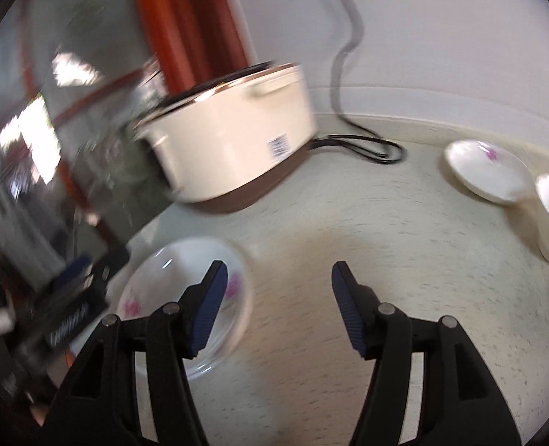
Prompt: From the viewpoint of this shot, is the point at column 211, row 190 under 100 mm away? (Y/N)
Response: N

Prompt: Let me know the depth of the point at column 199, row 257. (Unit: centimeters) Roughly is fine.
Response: I'd say 22 cm.

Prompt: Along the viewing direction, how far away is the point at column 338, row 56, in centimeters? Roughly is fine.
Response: I'd estimate 28 cm.

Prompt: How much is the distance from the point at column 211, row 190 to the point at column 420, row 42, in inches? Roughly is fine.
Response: About 14 in, straight-line.

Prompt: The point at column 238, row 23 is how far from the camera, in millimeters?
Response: Roughly 325 mm.

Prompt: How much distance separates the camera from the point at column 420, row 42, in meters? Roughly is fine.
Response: Roughly 0.19 m.

